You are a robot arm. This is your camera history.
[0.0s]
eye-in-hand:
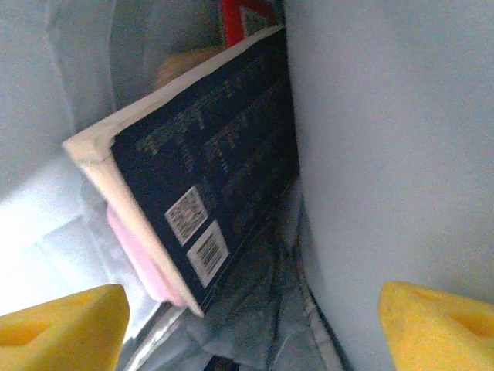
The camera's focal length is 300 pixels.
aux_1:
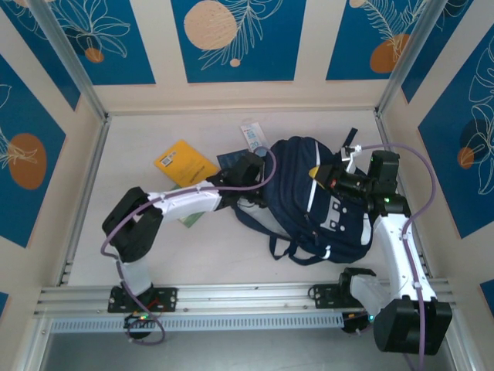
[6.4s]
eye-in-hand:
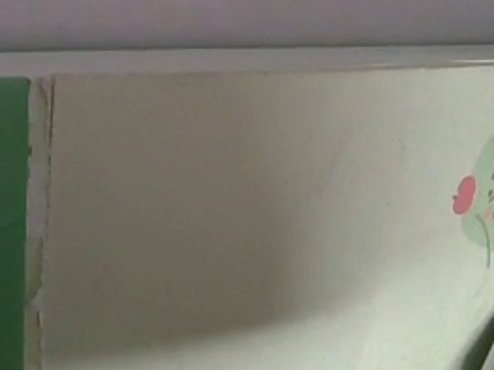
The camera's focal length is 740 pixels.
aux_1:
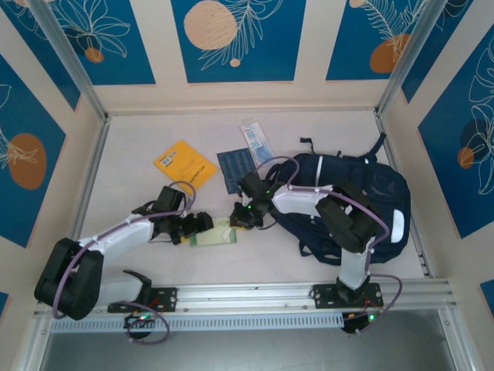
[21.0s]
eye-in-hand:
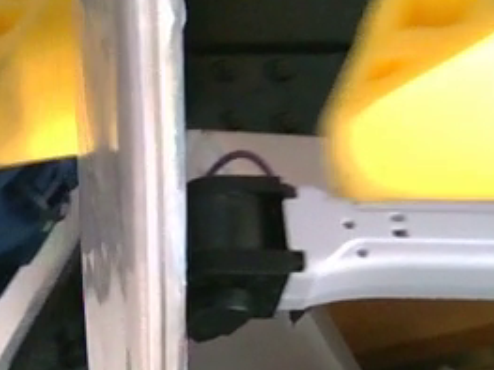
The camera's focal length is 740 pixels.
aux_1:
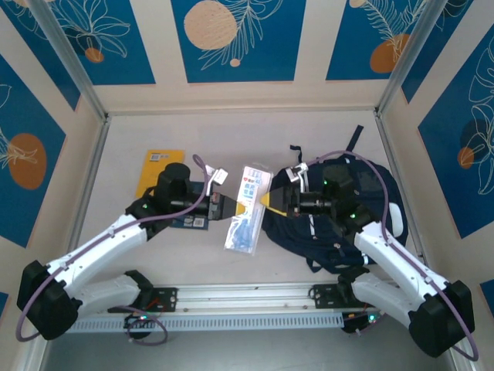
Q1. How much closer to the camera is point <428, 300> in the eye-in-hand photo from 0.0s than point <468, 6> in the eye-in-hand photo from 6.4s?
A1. 5.9 centimeters

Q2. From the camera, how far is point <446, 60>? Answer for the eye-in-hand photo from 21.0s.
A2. 10.7 centimeters

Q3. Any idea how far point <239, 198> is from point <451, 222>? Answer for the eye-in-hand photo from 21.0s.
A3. 12.5 centimeters

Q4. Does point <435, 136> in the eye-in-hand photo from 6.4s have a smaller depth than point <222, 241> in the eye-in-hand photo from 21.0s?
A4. Yep

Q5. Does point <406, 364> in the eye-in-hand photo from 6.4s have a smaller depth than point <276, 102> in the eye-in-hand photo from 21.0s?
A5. Yep

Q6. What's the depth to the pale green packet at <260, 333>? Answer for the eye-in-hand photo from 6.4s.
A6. 10.6 centimeters

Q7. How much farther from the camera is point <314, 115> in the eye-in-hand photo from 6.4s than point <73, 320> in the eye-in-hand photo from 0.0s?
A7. 3.0 centimeters

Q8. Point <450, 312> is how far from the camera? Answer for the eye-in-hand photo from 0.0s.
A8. 7.0 centimeters

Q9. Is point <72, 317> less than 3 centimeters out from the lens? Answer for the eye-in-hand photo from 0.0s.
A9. Nope

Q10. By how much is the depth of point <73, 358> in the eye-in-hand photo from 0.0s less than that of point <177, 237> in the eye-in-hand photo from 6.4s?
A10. 2.4 centimeters

